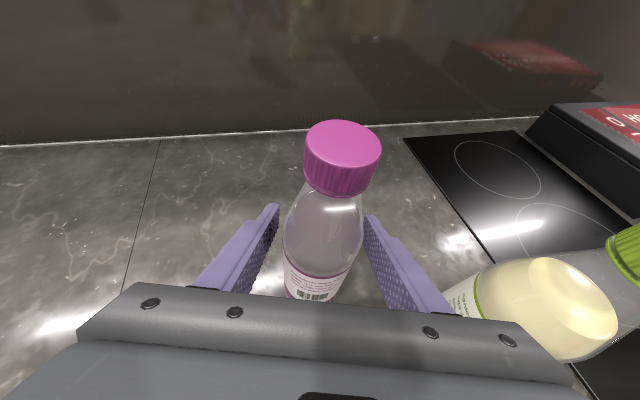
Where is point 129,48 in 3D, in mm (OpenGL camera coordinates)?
(-243, 193, -288)

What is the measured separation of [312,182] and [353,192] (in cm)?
2.0

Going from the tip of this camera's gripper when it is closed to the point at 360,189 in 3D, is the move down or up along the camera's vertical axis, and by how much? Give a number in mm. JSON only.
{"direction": "up", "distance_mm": 24}

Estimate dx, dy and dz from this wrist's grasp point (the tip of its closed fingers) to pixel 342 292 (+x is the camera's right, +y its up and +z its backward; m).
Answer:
(0.025, -0.089, -0.057)

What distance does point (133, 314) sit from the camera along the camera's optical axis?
0.061 metres

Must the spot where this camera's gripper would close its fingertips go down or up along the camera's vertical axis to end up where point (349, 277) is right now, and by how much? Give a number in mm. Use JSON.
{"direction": "down", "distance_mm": 75}

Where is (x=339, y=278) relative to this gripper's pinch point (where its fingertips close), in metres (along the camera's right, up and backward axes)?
(0.013, -0.037, 0.043)

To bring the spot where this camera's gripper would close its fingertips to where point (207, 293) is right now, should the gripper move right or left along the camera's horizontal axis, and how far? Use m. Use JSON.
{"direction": "left", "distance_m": 0.037}

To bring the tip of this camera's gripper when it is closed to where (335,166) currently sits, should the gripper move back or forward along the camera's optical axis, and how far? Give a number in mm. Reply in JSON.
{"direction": "back", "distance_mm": 119}

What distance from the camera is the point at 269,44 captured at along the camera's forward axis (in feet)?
1.058

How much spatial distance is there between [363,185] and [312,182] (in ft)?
0.077

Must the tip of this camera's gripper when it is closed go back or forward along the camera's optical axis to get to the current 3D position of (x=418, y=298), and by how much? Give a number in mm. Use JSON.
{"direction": "back", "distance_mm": 107}

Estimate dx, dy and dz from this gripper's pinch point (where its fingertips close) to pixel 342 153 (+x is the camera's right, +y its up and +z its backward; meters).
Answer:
(0.008, 0.039, 0.114)

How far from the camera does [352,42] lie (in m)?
0.347

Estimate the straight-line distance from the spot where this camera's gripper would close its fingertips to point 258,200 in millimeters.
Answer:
156

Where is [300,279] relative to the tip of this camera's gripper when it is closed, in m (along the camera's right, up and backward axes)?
(-0.015, -0.038, 0.044)

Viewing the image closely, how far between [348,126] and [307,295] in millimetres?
140

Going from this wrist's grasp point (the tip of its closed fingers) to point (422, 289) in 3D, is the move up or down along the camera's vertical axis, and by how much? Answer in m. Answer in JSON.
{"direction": "down", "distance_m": 0.022}

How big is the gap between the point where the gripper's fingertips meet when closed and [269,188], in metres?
0.167

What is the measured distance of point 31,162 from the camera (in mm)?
330
